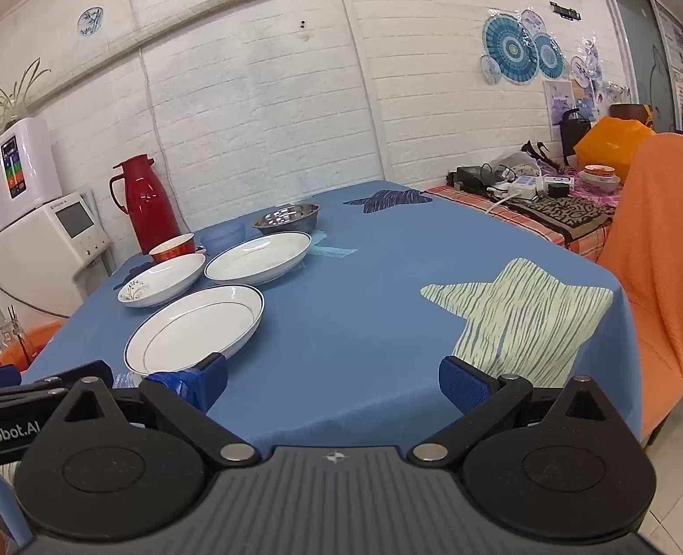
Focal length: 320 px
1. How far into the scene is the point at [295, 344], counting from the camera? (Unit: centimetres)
31.7 centimetres.
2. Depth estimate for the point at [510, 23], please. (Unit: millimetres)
920 millimetres.
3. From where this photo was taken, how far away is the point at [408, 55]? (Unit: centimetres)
91.7 centimetres.
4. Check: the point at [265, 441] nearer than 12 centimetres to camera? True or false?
False.
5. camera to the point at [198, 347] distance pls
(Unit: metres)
0.333 metres.
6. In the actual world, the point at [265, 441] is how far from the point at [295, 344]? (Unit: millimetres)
115 millimetres.
